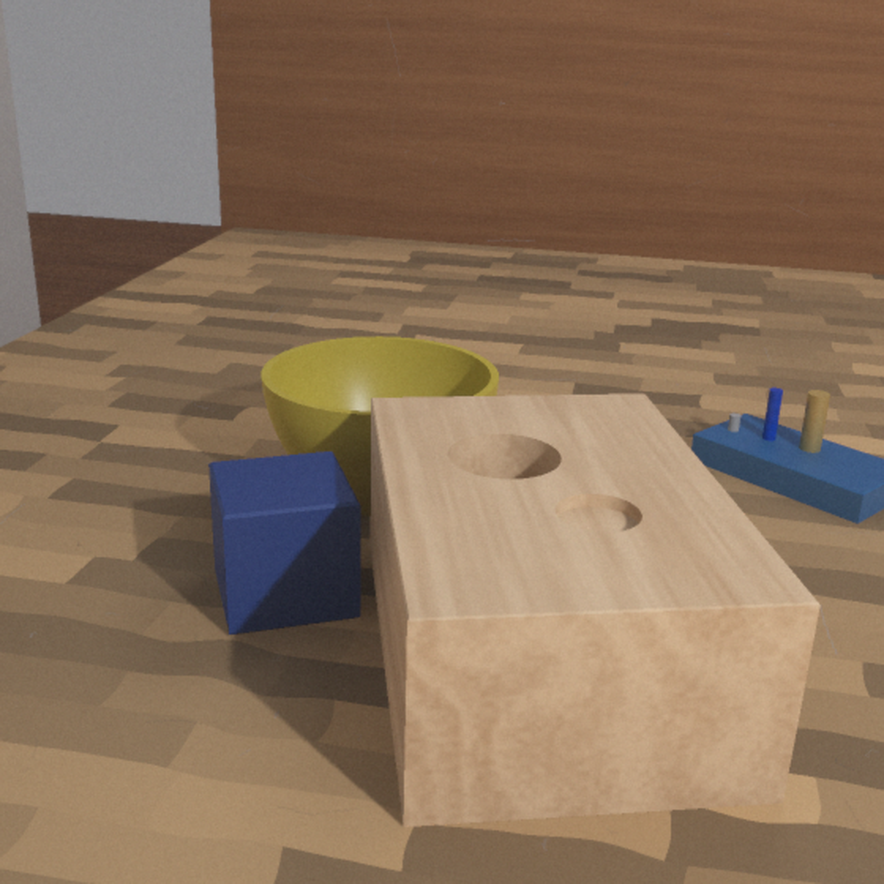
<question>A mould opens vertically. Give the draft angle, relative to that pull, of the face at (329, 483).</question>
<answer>90 degrees</answer>
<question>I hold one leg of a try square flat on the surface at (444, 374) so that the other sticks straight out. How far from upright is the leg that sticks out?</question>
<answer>78 degrees</answer>
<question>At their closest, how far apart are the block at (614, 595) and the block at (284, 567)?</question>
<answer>6 mm</answer>
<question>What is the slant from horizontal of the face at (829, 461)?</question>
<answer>0 degrees</answer>
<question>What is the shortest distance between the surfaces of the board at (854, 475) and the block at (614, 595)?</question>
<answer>78 mm</answer>
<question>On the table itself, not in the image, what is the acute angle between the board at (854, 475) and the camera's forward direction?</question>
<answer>43 degrees</answer>
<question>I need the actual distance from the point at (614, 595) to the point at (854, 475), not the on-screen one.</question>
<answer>213 mm</answer>
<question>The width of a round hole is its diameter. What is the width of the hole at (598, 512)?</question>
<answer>23 mm</answer>
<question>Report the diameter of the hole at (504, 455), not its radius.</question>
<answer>33 mm</answer>
